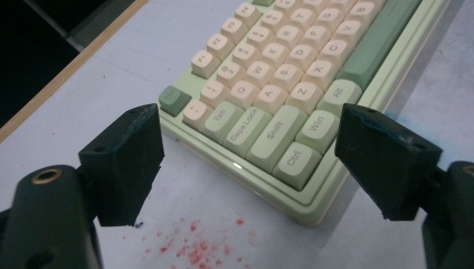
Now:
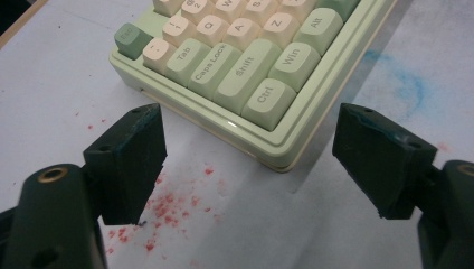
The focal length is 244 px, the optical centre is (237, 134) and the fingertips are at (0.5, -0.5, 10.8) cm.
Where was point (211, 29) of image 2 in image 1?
[244, 93]
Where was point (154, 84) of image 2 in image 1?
[193, 140]
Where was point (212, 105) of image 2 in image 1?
[245, 163]
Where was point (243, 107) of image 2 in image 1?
[274, 167]
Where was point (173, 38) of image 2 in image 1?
[210, 101]
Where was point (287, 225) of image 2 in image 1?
out of view
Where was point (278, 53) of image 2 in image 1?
[305, 118]
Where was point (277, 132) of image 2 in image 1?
[305, 192]
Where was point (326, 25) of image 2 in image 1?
[348, 96]
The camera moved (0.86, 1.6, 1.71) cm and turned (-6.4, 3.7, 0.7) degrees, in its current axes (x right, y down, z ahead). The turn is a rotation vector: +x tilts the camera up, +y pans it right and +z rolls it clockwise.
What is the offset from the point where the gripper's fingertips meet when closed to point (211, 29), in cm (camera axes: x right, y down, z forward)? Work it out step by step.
In image 1: (244, 93)
Lens distortion: small
Without the rotation = (244, 93) rotated by (6.4, -3.7, -0.7) degrees = (228, 64)
Disparity in y = 64 - 29 = 35 px
Pixels from centre = 64 - 134 = -70 px
Depth = (focal length × move down - pixels from centre × move ahead) / disparity = (244 × 1.6 - (-70) × 1.71) / 35 = (390.4 - (-119.7)) / 35 = 510.1 / 35 = 14.6 cm
Right of the camera = (x - centre x) × depth / focal length = (211 - 237) × 14.6 / 244 = -1.6 cm
Down from the camera = (y - centre y) × depth / focal length = (29 - 134) × 14.6 / 244 = -6.3 cm
From the fingertips = (right, down, depth) - fingertips = (-1.6, -6.3, 14.6) - (0.5, -0.5, 10.8) = (-2.1, -5.8, 3.8) cm
Between the fingers? no
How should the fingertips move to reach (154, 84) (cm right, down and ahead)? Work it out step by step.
In image 1: (193, 140)
Lens distortion: small
Without the rotation = (193, 140) rotated by (6.4, -3.7, -0.7) degrees = (176, 113)
Disparity in y = 113 - 84 = 29 px
Pixels from centre = 113 - 134 = -21 px
Depth = (focal length × move down - pixels from centre × move ahead) / disparity = (244 × 1.6 - (-21) × 1.71) / 29 = (390.4 - (-35.91)) / 29 = 426.31 / 29 = 14.7 cm
Right of the camera = (x - centre x) × depth / focal length = (154 - 237) × 14.7 / 244 = -5.0 cm
Down from the camera = (y - centre y) × depth / focal length = (84 - 134) × 14.7 / 244 = -3.0 cm
From the fingertips = (right, down, depth) - fingertips = (-5.0, -3.0, 14.7) - (0.5, -0.5, 10.8) = (-5.5, -2.5, 3.9) cm
Between the fingers? no
